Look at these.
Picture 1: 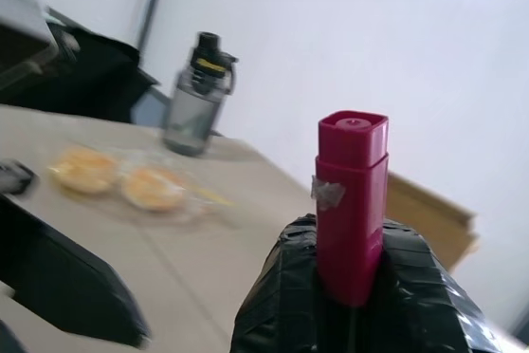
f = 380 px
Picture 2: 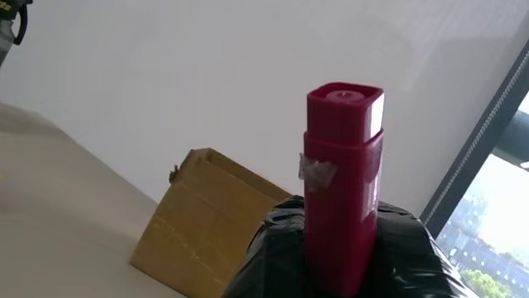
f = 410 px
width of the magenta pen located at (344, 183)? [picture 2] About 1.1 cm.
